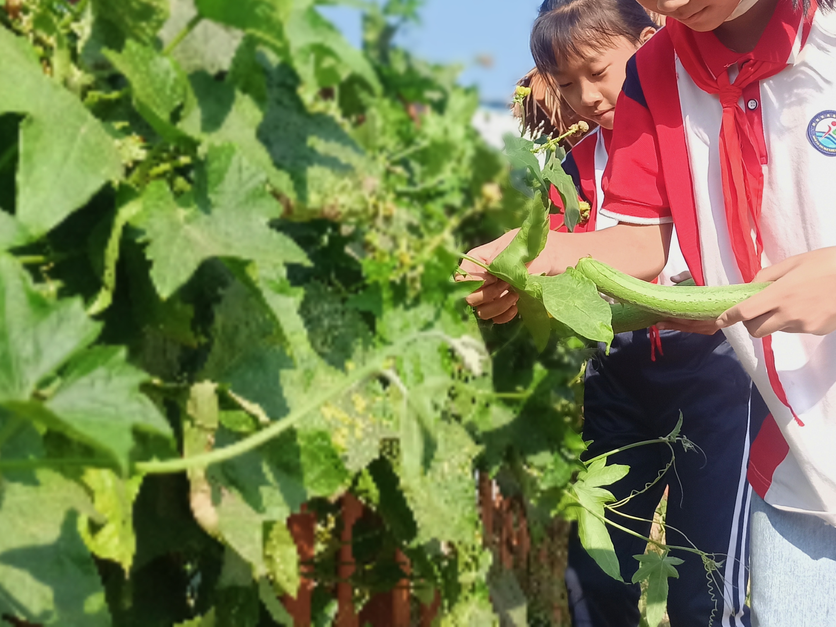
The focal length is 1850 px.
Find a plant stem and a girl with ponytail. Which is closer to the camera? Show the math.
Plant stem: pixel (281, 422), depth ≈ 105.9 cm
Girl with ponytail: pixel (819, 216), depth ≈ 159.6 cm
Depths: 105.9 < 159.6
Closer: plant stem
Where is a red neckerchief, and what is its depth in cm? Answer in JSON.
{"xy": [744, 130], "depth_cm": 165.6}
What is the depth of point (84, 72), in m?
1.096
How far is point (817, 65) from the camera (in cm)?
162.1
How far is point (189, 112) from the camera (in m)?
1.054
